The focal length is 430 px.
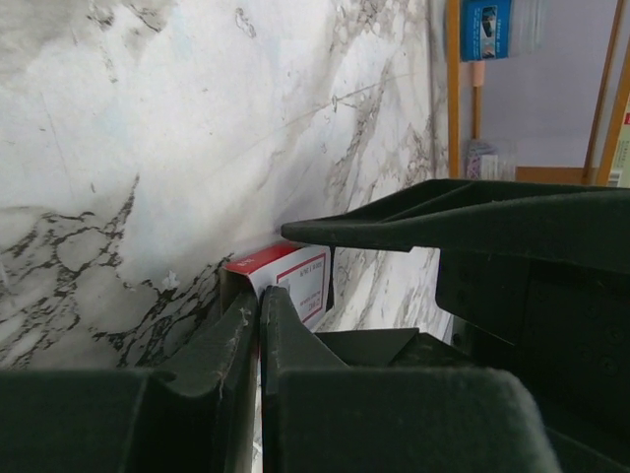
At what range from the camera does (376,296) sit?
0.314m

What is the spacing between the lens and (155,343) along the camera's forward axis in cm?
11.8

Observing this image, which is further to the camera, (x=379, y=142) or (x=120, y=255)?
(x=379, y=142)

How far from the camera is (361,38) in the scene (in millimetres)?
239

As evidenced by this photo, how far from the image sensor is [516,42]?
1.352 ft

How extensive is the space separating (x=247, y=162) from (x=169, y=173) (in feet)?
0.127

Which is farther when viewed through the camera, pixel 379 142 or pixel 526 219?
pixel 379 142

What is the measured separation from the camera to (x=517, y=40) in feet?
1.349

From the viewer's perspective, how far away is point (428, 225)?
0.145 m

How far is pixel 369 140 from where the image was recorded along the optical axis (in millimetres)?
267

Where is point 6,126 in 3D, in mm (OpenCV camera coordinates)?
(-59, -21, 77)

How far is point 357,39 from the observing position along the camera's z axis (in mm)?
233

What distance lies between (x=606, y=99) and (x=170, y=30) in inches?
18.64

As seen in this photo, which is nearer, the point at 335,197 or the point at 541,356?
the point at 541,356

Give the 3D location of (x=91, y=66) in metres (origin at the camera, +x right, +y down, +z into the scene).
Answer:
(-0.050, -0.038, 0.092)

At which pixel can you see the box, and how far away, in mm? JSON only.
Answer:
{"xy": [297, 281], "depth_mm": 170}

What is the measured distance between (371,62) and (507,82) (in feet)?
1.465
